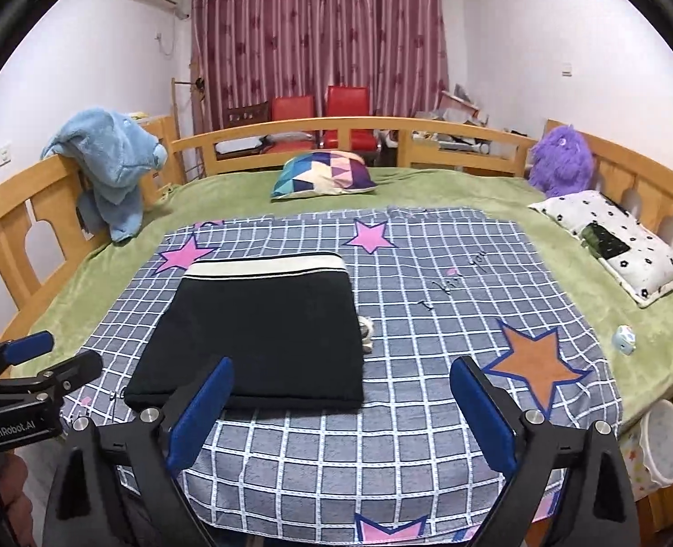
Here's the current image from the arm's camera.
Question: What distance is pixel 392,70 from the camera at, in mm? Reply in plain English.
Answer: The camera's distance to pixel 392,70 comes out to 2002 mm.

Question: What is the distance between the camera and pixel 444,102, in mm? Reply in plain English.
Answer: The camera sees pixel 444,102 at a depth of 2022 mm.

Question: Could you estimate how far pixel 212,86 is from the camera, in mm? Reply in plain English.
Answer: Pixel 212,86 has a depth from the camera of 2020 mm.

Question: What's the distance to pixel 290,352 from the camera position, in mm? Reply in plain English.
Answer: Pixel 290,352 is at a depth of 333 mm.

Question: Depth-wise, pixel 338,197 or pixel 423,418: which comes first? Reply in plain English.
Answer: Of pixel 338,197 and pixel 423,418, the one in front from the camera's view is pixel 423,418.

